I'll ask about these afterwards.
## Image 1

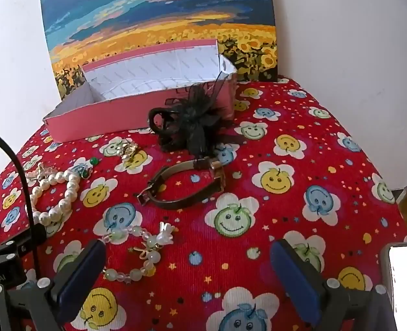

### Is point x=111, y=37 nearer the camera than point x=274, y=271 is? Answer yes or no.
no

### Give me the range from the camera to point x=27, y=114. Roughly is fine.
46 cm

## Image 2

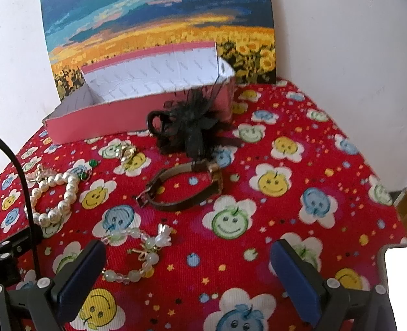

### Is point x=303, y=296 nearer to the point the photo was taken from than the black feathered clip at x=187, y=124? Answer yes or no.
yes

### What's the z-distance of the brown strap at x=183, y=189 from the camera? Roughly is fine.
17 cm

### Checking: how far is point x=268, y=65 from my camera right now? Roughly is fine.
35 cm

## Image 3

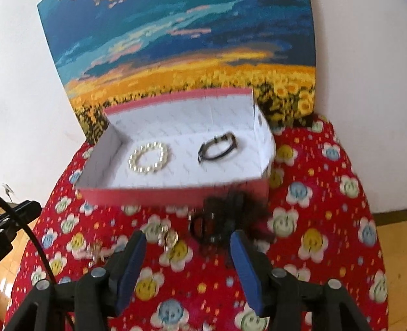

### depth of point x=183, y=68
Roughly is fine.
31 cm

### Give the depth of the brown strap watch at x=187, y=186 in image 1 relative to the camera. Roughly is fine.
17 cm

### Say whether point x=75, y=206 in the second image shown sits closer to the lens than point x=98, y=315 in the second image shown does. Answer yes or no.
no

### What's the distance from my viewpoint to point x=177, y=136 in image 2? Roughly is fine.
19 cm

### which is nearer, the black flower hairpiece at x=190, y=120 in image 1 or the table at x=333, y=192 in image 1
the table

